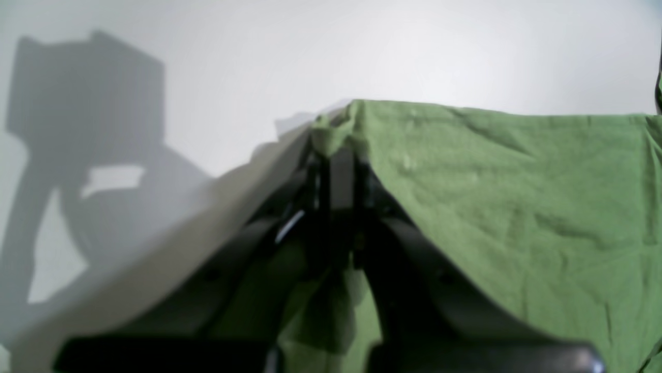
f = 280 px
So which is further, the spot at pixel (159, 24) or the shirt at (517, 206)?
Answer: The farther one is the shirt at (517, 206).
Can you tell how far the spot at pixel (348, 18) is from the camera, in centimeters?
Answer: It's 12.8 cm away.
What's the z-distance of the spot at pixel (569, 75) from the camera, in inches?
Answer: Maybe 7.4 in.
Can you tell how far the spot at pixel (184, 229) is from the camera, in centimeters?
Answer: Roughly 10.4 cm.
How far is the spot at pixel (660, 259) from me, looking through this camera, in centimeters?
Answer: I'd estimate 20.6 cm.
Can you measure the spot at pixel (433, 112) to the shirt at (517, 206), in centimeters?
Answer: Best guess: 7.4 cm.
